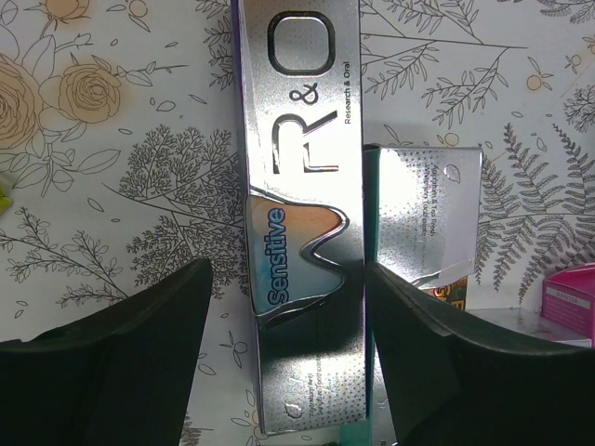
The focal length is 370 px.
If this image were projected onto a see-through screen, is the magenta box seen at [569, 290] on the right or left for viewers behind the screen?
Answer:
Left.
If this photo were printed on thin paper and viewed from the printed side, on which side would the magenta box seen at [569, 290] be: left or right?
Answer:
Right.
